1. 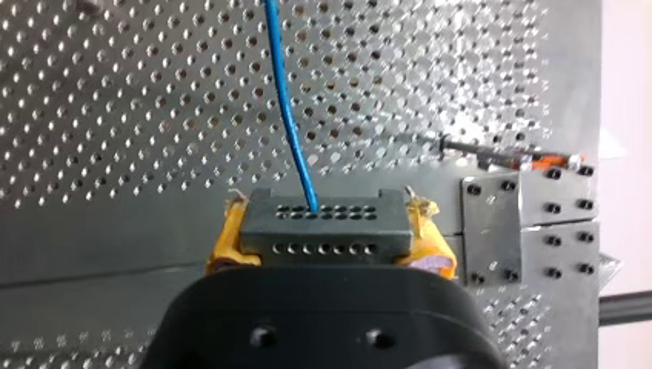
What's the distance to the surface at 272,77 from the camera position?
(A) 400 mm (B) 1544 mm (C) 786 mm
A
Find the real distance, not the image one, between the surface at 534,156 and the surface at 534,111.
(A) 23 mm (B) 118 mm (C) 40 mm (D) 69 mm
C
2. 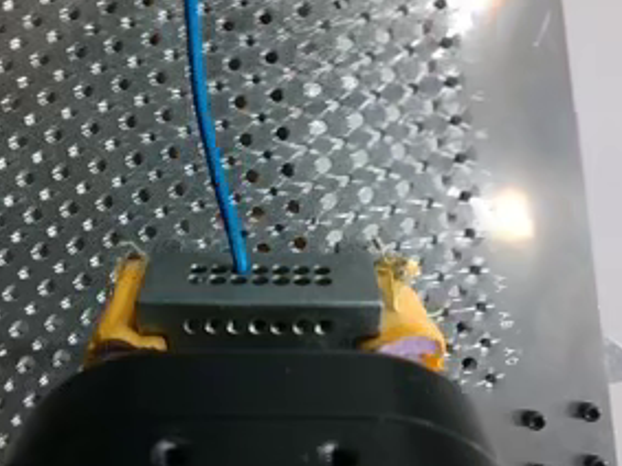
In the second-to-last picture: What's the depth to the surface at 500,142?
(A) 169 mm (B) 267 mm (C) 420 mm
C
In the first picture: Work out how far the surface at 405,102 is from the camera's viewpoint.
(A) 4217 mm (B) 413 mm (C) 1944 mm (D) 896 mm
B
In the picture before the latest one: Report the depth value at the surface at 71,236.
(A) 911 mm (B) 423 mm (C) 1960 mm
B
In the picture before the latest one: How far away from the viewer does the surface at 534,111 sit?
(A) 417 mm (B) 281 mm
A
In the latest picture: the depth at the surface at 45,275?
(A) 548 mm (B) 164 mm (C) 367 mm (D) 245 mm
C
